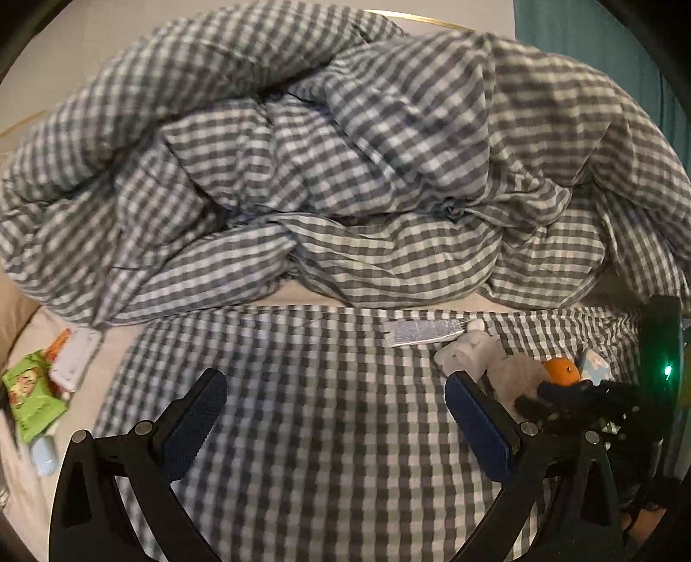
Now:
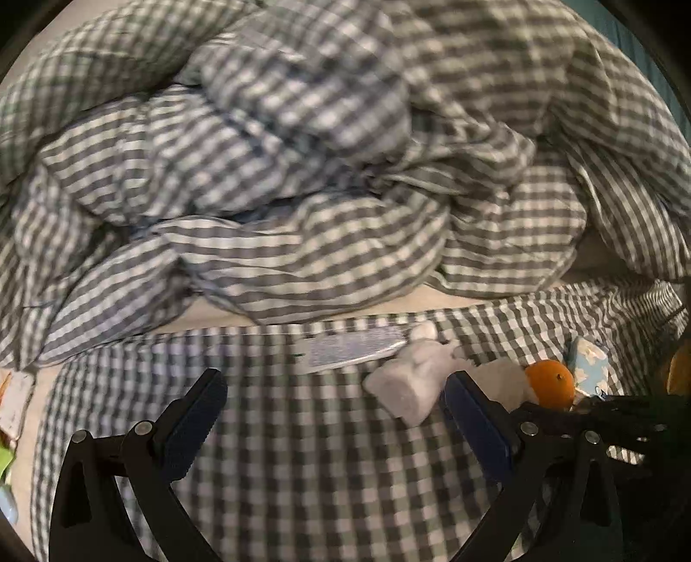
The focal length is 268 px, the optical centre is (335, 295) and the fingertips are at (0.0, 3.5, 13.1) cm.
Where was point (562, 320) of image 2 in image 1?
[577, 334]
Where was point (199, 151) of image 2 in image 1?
[323, 163]
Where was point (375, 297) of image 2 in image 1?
[444, 296]
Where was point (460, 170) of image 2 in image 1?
[514, 210]
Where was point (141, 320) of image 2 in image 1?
[248, 292]
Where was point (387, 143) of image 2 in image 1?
[471, 188]
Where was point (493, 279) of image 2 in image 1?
[527, 294]
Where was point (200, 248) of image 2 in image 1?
[318, 241]
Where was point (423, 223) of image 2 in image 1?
[483, 245]
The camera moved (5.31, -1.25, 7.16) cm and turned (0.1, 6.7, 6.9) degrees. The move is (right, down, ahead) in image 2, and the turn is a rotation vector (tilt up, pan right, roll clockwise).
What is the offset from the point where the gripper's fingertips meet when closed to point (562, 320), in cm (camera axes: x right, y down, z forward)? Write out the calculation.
Match in image 1: (577, 334)
Lens distortion: too large to triangulate
Depth by eye ~ 21.0 cm
Right of the camera ~ 24.6 cm
Down from the camera ~ 2.7 cm
From the fingertips = (right, down, depth) - fingertips = (24.6, 2.7, 21.0) - (0.0, 3.5, 13.1) = (24.6, -0.8, 7.9) cm
Between the fingers? no
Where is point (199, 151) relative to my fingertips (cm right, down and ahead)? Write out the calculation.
Match in image 1: (323, 163)
Lens distortion: too large to triangulate
Depth by eye ~ 16.9 cm
Right of the camera ~ -10.8 cm
Down from the camera ~ -11.4 cm
From the fingertips = (right, down, depth) - fingertips = (-10.8, -11.4, 16.9) - (0.0, 3.5, 13.1) = (-10.8, -14.9, 3.8) cm
Between the fingers? no
